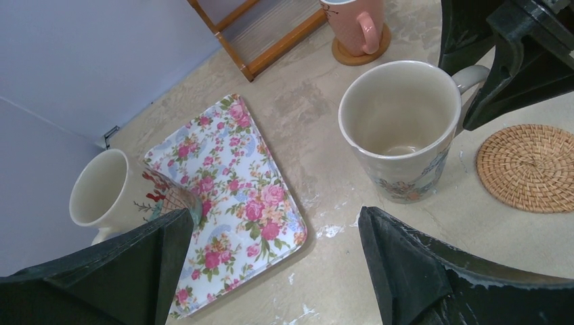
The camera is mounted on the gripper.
Prompt: Is the mug @ <401, 116> leftward or rightward of the gripper?
Response: Right.

Prompt: Figure out the distance from the fingertips to the bare woven coaster @ <524, 158>. (Unit: centimetres)
Response: About 29.1 cm.

Prompt: gap between jaw tips and the pinkish cup @ <355, 16>? (Unit: centimetres)
Response: About 30.9 cm.

